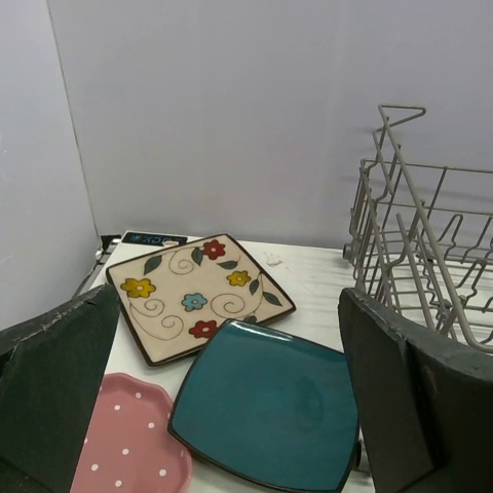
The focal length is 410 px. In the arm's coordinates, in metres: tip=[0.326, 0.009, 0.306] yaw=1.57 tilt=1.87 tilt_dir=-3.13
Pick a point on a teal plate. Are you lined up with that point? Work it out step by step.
Teal plate: pixel (265, 405)
Spot straight below the gripper: below the picture
Gap right in the picture ≈ 0.040 m
Gap up in the picture ≈ 0.149 m
Picture right, in the arm's axes = (cos(yaw), sin(yaw)) = (cos(1.57), sin(1.57)) = (0.001, 1.000)
Picture up, in the arm's axes = (-sin(yaw), cos(yaw)) = (-1.000, 0.001)
Move = gap right · picture right + gap up · picture up = 0.040 · (0.001, 1.000) + 0.149 · (-1.000, 0.001) = (-0.149, 0.040) m
Target = tip + move = (0.326, 0.009) + (-0.149, 0.040) = (0.177, 0.049) m
Length of the move = √((-0.149)² + 0.040²) = 0.154 m
Lined up (within 0.02 m)? 0.154 ≥ 0.02, so no
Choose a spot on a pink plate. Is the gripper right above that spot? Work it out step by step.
Pink plate: pixel (130, 454)
Spot straight below the gripper: below the picture
Gap right in the picture ≈ -0.091 m
Gap up in the picture ≈ 0.097 m
Picture right, in the arm's axes = (cos(yaw), sin(yaw)) = (cos(1.57), sin(1.57)) = (0.001, 1.000)
Picture up, in the arm's axes = (-sin(yaw), cos(yaw)) = (-1.000, 0.001)
Move = gap right · picture right + gap up · picture up = -0.091 · (0.001, 1.000) + 0.097 · (-1.000, 0.001) = (-0.097, -0.091) m
Target = tip + move = (0.326, 0.009) + (-0.097, -0.091) = (0.229, -0.082) m
Length of the move = √((-0.097)² + (-0.091)²) = 0.133 m
Lined up (within 0.02 m)? 0.133 ≥ 0.02, so no
